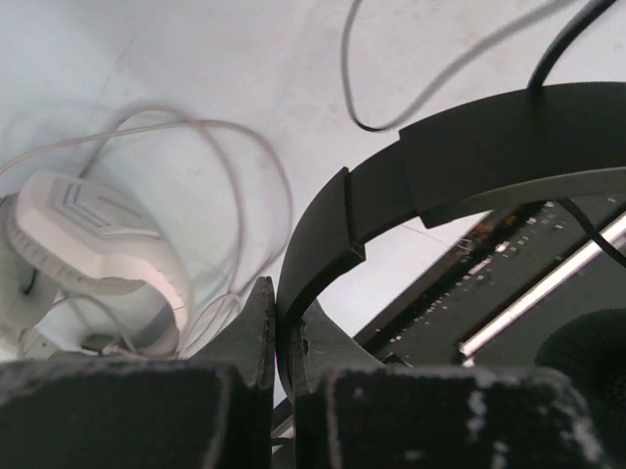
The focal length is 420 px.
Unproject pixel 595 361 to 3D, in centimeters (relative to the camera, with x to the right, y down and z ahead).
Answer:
(11.2, 5.0, 17.1)

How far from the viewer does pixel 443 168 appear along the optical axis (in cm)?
7.8

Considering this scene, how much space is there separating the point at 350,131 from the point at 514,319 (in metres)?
0.215

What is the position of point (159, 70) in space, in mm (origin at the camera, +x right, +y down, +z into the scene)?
(-125, -134, 337)

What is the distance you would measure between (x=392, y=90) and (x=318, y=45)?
0.218 feet

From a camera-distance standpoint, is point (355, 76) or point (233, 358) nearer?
point (233, 358)

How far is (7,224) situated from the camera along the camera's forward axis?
0.294 metres

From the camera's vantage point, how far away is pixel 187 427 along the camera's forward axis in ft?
0.101

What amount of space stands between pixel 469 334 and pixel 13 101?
45.5 centimetres

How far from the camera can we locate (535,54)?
1.021 ft

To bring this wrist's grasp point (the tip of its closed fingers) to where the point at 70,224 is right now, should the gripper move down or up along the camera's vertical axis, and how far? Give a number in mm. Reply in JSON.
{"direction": "up", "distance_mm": 25}

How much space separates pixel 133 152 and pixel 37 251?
0.385 feet

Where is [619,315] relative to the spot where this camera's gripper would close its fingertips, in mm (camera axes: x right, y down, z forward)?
(136, 15, 29)

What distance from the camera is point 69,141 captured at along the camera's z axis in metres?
0.334

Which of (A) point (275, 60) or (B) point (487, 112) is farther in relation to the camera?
(A) point (275, 60)

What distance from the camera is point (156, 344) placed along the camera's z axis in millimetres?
383

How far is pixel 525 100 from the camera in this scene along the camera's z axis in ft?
0.265

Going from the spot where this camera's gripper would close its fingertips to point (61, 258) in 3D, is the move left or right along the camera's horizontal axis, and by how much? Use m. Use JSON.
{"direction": "left", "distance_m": 0.168}

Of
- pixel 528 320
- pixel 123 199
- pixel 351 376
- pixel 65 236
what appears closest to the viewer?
pixel 351 376

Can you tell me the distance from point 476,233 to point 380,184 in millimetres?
298

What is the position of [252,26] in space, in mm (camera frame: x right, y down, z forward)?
(-47, -160, 321)

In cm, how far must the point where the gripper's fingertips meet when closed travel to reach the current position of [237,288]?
25.1

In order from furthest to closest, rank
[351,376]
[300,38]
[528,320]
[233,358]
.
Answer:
[528,320] > [300,38] > [233,358] > [351,376]

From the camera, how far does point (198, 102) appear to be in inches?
13.49

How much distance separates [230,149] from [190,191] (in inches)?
2.07

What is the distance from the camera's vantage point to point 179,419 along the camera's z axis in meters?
0.031

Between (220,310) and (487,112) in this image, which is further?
(220,310)
